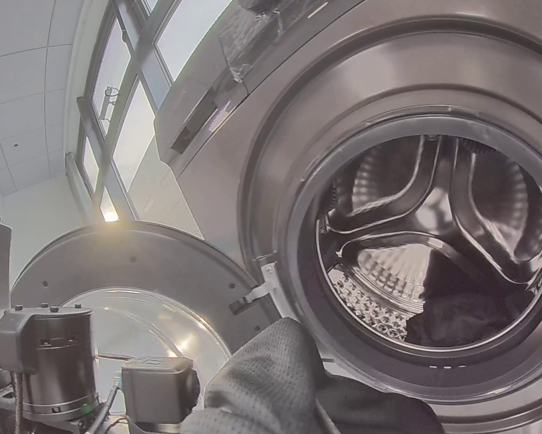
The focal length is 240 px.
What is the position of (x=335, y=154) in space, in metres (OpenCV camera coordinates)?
(0.060, -0.060, 0.220)

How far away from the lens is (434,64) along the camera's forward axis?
0.149 meters

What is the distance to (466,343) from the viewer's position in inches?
10.21

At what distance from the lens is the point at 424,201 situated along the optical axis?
0.421m

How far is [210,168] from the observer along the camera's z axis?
33.1 centimetres

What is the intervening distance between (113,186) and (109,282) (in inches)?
106.03

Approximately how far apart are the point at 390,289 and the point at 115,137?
2635 millimetres

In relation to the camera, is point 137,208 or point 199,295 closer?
point 199,295

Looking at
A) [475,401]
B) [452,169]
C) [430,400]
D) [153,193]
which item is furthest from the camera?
[153,193]

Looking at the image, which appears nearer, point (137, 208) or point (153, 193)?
point (153, 193)

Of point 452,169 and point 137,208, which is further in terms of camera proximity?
point 137,208

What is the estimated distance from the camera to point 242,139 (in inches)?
11.07

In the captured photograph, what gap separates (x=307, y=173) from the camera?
0.808ft

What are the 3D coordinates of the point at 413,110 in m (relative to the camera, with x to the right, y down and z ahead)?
(0.111, -0.089, 0.169)

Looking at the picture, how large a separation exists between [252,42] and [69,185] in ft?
14.815

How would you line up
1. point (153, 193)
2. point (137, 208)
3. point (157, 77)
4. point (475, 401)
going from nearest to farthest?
point (475, 401) < point (157, 77) < point (153, 193) < point (137, 208)

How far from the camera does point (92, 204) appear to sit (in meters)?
3.332

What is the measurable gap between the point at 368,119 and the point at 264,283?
0.243m

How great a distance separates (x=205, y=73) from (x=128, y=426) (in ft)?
1.132

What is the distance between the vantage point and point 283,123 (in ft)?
0.815

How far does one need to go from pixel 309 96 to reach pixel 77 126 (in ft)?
13.153

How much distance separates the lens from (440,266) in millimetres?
428

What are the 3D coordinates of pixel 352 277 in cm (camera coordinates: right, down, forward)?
(20.2, 14.6, 55.7)
